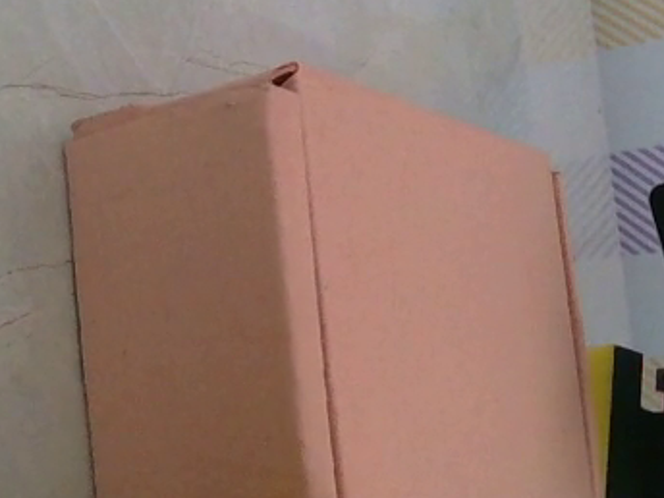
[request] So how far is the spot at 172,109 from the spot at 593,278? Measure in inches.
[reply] 17.0 in
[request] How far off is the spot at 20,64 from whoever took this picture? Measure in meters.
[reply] 0.110 m
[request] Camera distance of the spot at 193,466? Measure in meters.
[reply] 0.102 m
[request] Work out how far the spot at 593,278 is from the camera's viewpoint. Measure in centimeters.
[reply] 49.4 cm
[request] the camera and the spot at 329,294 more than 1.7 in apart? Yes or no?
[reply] yes
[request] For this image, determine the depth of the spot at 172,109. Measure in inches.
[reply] 4.2 in
